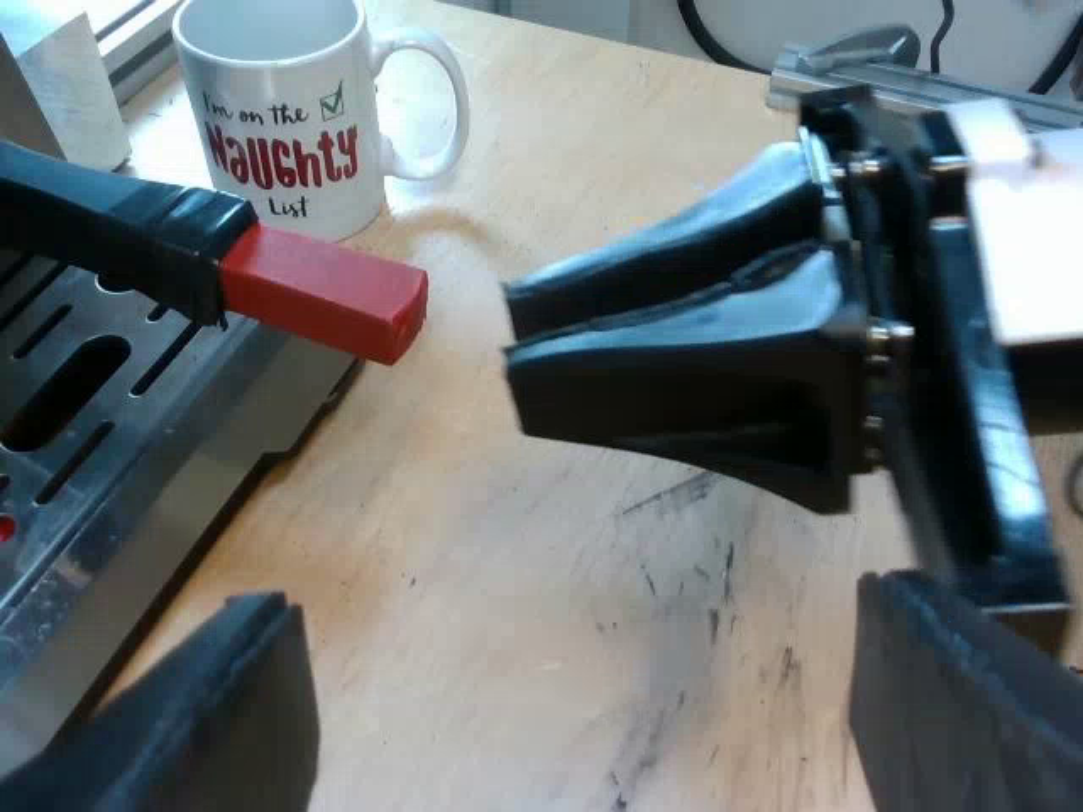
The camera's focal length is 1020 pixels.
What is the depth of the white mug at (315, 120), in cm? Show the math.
Physical size: about 12.1 cm
Opposite edges: (197, 120), (467, 120)
Size in pixels = 467 - 197 = 270 px
Depth = focal length * physical size / size in pixels = 1020 * 12.1 / 270 = 45.7 cm
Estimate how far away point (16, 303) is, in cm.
37.2
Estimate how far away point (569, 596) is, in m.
0.365
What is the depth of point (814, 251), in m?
0.197
